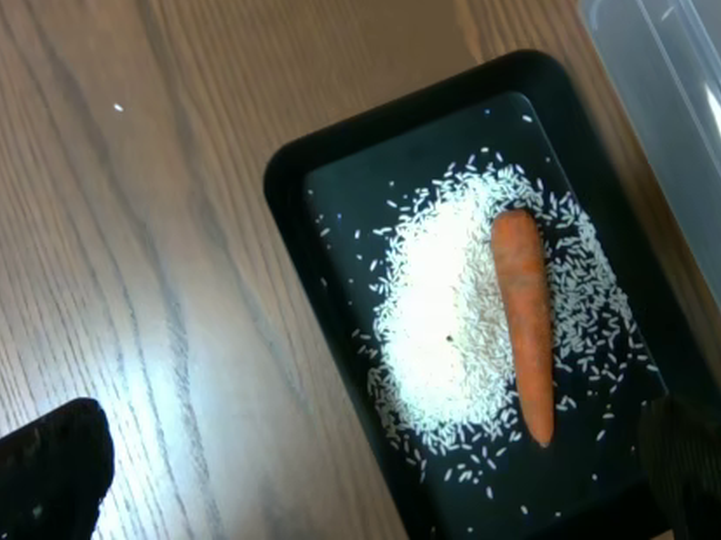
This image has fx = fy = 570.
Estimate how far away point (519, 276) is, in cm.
32.5
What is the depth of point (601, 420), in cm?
33.9
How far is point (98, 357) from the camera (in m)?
0.334
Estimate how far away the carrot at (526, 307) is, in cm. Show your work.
Actual span ≈ 13.8 cm
Opposite edges: (512, 212), (548, 444)
Span in the image = √((548 - 512)² + (444 - 212)²) = 235 px
Distance from the camera = focal length × actual span / span in the image = 570 × 13.8 / 235 = 33.5 cm
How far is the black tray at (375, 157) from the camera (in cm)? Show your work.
Actual span ≈ 20.1 cm
Opposite edges: (349, 392), (655, 260)
Span in the image = √((655 - 349)² + (392 - 260)²) = 333 px
Distance from the camera = focal length × actual span / span in the image = 570 × 20.1 / 333 = 34.4 cm
